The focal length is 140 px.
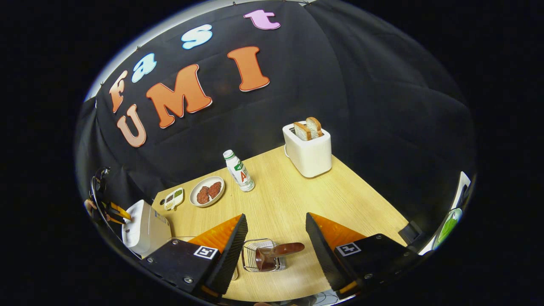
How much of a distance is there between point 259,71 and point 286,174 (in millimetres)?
607

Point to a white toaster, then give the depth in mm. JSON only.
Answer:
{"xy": [309, 155], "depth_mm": 434}

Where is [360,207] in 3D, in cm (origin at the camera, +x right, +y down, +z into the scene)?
(25.6, 17.2, 31.4)

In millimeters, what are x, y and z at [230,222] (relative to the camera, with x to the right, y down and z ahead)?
(-44, 79, 122)

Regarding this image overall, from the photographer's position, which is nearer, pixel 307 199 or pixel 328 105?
pixel 307 199

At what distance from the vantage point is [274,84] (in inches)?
25.59

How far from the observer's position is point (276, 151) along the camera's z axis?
76.6 cm

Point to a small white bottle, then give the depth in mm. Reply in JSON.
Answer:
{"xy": [239, 171], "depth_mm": 487}

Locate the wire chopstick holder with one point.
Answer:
[260, 254]

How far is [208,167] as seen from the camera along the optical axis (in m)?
0.831

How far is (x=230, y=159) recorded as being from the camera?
46.7 centimetres

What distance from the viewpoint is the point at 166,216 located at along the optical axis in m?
0.507

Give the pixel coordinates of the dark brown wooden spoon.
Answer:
(280, 250)

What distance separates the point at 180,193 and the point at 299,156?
71.2 cm

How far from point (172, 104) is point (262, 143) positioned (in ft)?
2.004

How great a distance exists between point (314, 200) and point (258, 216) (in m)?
0.194

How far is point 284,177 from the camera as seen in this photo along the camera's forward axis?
553mm

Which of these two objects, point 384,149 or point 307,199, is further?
point 384,149

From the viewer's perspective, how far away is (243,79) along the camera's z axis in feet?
1.971

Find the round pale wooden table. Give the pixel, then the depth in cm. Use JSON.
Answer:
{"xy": [297, 199], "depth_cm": 42.9}

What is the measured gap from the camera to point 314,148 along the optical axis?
422 mm

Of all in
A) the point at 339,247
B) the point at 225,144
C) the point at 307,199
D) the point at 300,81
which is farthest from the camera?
the point at 225,144
